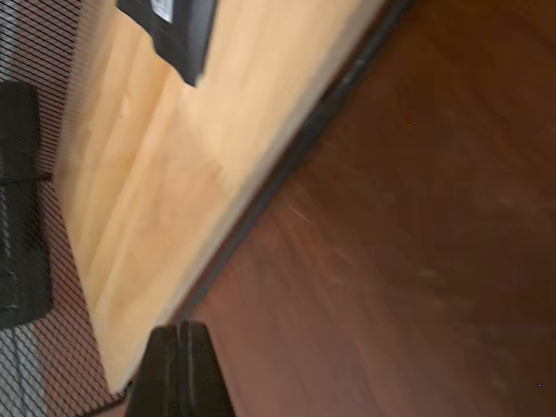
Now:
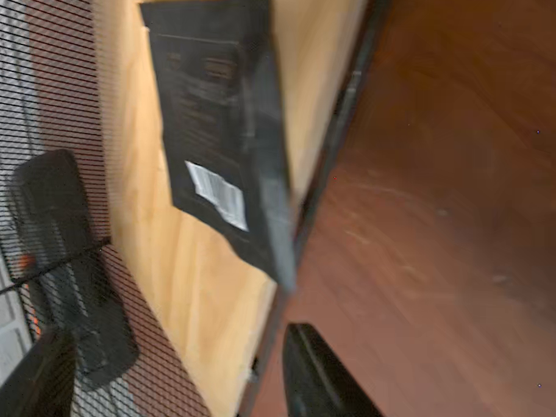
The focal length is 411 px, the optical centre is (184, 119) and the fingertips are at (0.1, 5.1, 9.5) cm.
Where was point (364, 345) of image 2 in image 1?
[273, 327]
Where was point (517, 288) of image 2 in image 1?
[444, 287]
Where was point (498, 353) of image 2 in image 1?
[402, 350]
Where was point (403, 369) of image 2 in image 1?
[307, 355]
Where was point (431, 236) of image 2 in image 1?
[367, 220]
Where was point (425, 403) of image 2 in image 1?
[319, 393]
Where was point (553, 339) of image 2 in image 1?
[465, 347]
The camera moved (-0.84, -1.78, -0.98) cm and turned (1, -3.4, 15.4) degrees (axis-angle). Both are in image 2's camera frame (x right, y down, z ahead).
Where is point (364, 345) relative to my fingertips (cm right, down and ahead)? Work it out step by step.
In image 1: (273, 327)
Lens distortion: small
With the camera's turn undone = (273, 327) rotated by (-1, 3.4, -15.4) degrees = (354, 305)
Disparity in y = 305 - 345 = -40 px
Pixels from centre = 305 - 119 = 186 px
Depth = (focal length * move down - pixels from centre * move ahead) / disparity = (411 * (-1.78) - 186 * (-0.98)) / (-40) = (-731.58 - (-182.28)) / (-40) = -549.3 / (-40) = 13.7 cm
Right of the camera ≈ 6.1 cm
Down from the camera ≈ 7.0 cm
From the fingertips = (right, down, depth) - fingertips = (6.1, 7.0, 13.7) - (0.1, 5.1, 9.5) = (6.0, 1.9, 4.2) cm
Between the fingers? no
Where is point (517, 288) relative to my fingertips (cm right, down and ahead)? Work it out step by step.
In image 1: (444, 287)
Lens distortion: small
With the camera's turn undone = (444, 287) rotated by (-1, 3.4, -15.4) degrees = (520, 220)
Disparity in y = 220 - 288 = -68 px
Pixels from centre = 220 - 119 = 101 px
Depth = (focal length * move down - pixels from centre * move ahead) / disparity = (411 * (-1.78) - 101 * (-0.98)) / (-68) = (-731.58 - (-98.98)) / (-68) = -632.6 / (-68) = 9.3 cm
Right of the camera ≈ 7.6 cm
Down from the camera ≈ 3.6 cm
From the fingertips = (right, down, depth) - fingertips = (7.6, 3.6, 9.3) - (0.1, 5.1, 9.5) = (7.5, -1.5, -0.2) cm
Between the fingers? no
